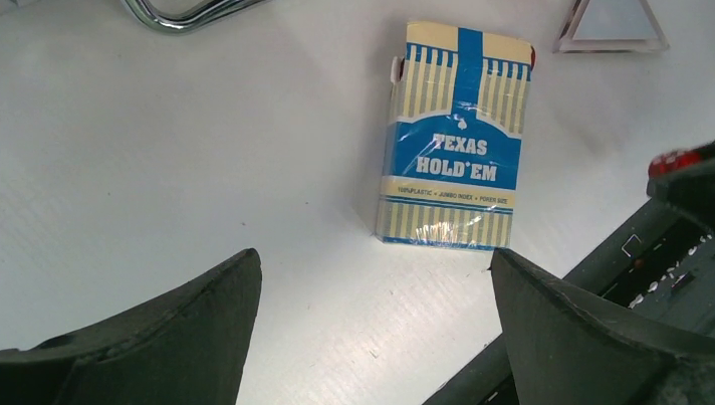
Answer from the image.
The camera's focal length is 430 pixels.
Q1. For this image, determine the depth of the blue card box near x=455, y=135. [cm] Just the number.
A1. 20.6

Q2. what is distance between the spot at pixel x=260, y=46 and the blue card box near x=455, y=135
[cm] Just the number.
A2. 10.4

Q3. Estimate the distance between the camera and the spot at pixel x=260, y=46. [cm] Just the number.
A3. 21.3

